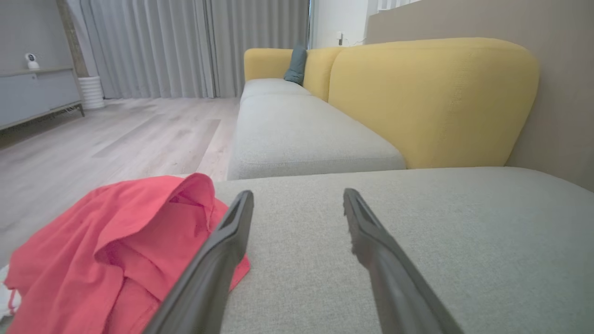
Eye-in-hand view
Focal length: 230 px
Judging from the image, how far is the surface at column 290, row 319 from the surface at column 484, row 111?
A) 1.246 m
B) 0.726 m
B
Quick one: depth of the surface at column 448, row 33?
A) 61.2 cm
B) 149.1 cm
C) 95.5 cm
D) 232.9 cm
C
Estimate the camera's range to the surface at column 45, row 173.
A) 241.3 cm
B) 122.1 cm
B
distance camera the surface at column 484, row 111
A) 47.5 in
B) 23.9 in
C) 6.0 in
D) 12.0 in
B
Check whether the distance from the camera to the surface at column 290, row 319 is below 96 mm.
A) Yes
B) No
B
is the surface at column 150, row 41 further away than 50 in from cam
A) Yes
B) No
A
